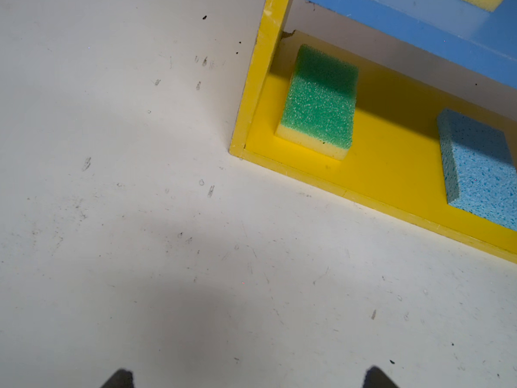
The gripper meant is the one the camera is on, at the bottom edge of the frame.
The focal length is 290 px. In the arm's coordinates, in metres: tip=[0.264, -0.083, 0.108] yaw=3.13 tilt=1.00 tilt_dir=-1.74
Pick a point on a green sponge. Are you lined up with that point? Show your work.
Green sponge: pixel (320, 105)
Where the gripper would land if lowered vertically: (207, 385)
Error right in the image ≈ 0.090 m
Error up in the image ≈ 0.215 m
Image right, in the arm's axes = (cos(yaw), sin(yaw)) = (cos(3.13), sin(3.13)) = (-1.000, 0.012)
Image up, in the arm's axes = (-sin(yaw), cos(yaw)) = (-0.012, -1.000)
Move = error right * image right + error up * image up = 0.090 * (-1.000, 0.012) + 0.215 * (-0.012, -1.000) = (-0.093, -0.214) m
New position = tip + move = (0.264, -0.083) + (-0.093, -0.214) = (0.171, -0.297) m
Distance to move = sqrt((-0.093)^2 + (-0.214)^2) = 0.233 m
Lined up (within 0.02 m)? 0.233 >= 0.02, so no
